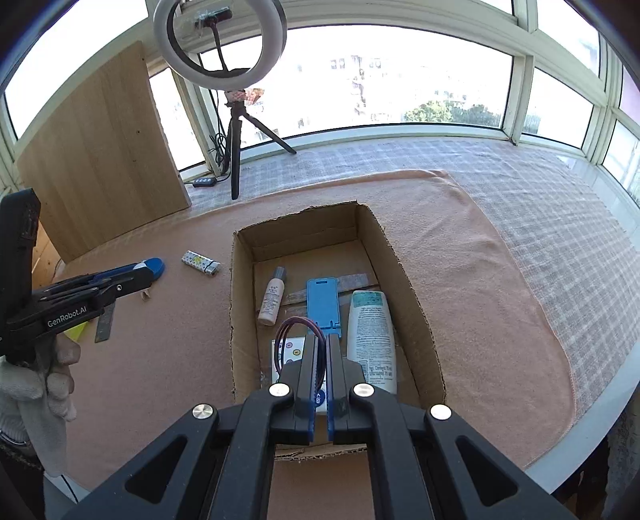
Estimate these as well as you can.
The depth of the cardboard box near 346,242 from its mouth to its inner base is 5.8 centimetres.
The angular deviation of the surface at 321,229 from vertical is 10 deg.
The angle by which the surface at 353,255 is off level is 3 deg.
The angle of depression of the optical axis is 50 deg.
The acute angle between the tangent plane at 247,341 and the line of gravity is 4 deg.
